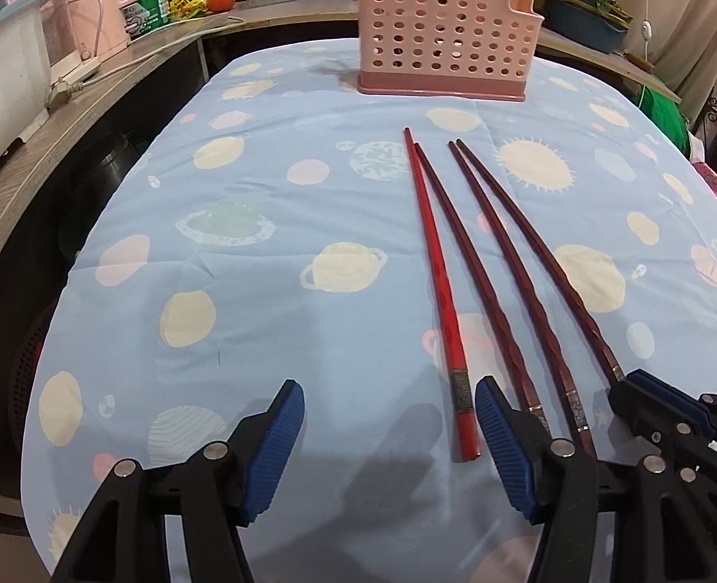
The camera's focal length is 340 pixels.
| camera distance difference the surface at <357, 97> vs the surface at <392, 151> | 5.6 cm |
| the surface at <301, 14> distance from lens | 45.4 cm |
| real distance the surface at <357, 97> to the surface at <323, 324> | 24.4 cm |
